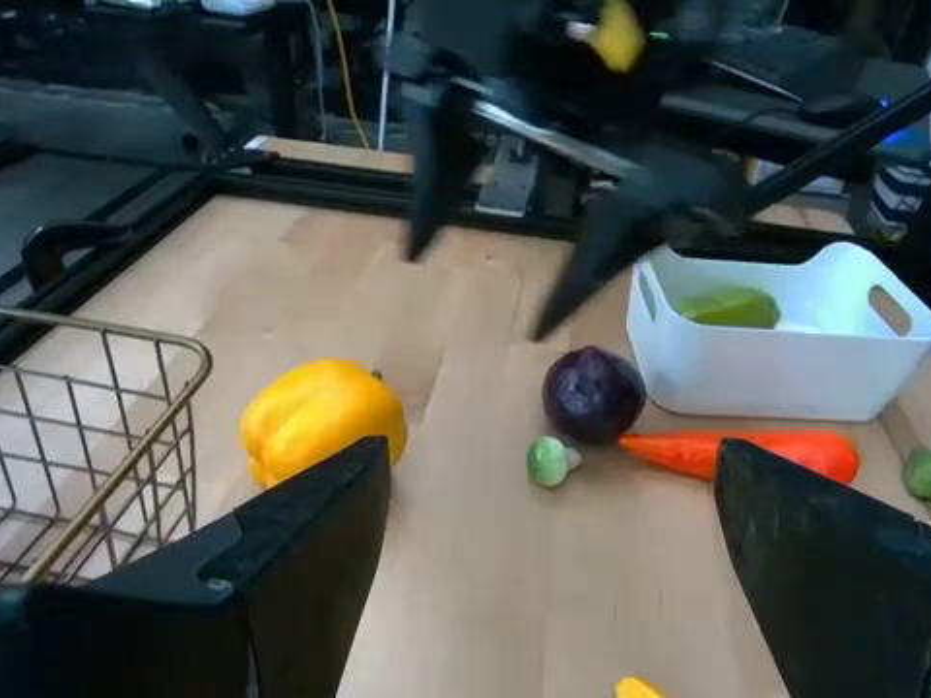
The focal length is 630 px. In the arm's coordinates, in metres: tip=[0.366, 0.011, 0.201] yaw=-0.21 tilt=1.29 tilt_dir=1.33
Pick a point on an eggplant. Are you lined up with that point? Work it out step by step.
Eggplant: at (596, 394)
Going straight down, the gripper lands: below the image
Offset right in the image ≈ 0.064 m
Offset up in the image ≈ 0.228 m
Image right, in the arm's axes = (cos(yaw), sin(yaw)) = (cos(-0.21), sin(-0.21)) = (0.978, -0.208)
Image up, in the arm's axes = (-sin(yaw), cos(yaw)) = (0.208, 0.978)
Move = offset right * image right + offset up * image up = 0.064 * (0.978, -0.208) + 0.228 * (0.208, 0.978) = (0.110, 0.210) m
New position = tip + move = (0.366, 0.011) + (0.110, 0.210) = (0.476, 0.221) m
Distance to move = sqrt(0.110^2 + 0.210^2) = 0.237 m
Lined up (within 0.02 m)? 0.237 >= 0.02, so no
